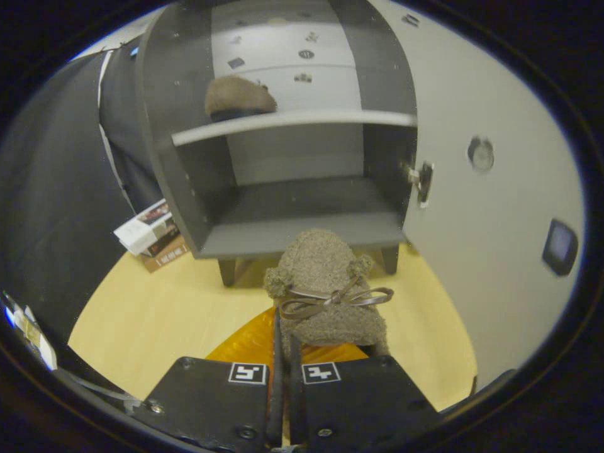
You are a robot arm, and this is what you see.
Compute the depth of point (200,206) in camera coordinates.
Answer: About 33.8 cm
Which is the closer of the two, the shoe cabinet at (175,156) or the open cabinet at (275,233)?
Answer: The shoe cabinet
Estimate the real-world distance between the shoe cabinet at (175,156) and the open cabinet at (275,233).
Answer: About 22.7 cm
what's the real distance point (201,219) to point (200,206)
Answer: About 2.7 cm
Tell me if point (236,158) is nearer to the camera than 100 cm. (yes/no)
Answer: Yes
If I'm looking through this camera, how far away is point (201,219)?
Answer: About 33.6 cm
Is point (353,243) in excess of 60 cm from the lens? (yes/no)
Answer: No
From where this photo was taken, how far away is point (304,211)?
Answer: About 40.9 cm
